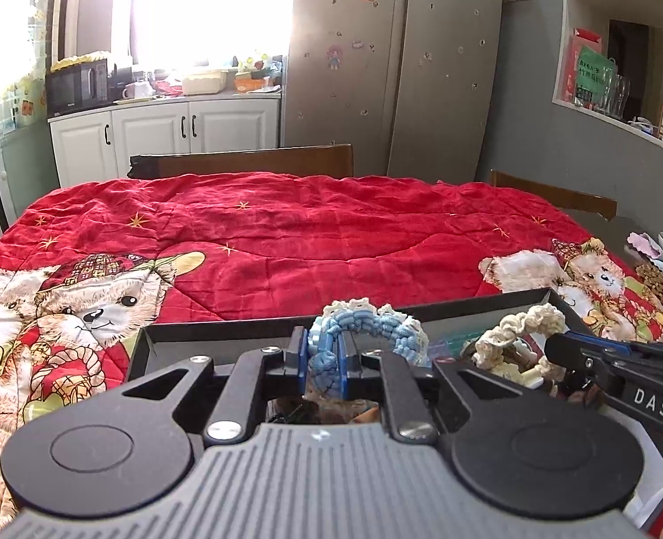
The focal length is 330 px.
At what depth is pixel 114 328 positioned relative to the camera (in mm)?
211

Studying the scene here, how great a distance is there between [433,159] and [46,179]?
7.078 ft

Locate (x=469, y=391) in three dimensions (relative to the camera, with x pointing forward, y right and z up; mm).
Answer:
(75, 35, -31)

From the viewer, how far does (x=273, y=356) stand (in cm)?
10.4

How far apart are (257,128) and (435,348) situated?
153.0 cm

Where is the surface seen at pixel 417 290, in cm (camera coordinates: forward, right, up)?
(29.1, 7.8, -2.0)

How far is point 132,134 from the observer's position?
1.36 m

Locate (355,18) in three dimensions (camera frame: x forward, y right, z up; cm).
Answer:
(96.5, 10.0, 93.5)

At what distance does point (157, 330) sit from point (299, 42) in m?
1.20

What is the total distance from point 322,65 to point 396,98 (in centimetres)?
32.4

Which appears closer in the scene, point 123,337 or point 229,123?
point 123,337

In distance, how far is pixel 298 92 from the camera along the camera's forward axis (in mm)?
1112

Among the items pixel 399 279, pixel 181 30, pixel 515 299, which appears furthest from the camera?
pixel 181 30

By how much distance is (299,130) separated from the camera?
1.20 meters

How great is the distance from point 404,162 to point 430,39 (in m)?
0.56

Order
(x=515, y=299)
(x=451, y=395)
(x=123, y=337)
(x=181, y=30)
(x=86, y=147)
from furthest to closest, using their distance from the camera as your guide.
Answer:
(x=181, y=30) > (x=86, y=147) > (x=515, y=299) > (x=123, y=337) > (x=451, y=395)

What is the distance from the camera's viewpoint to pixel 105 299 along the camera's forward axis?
0.23 meters

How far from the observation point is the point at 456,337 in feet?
0.75

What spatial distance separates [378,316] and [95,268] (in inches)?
10.84

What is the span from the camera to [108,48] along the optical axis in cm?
131.2

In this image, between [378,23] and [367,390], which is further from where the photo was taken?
[378,23]

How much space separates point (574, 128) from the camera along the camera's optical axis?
86.9cm
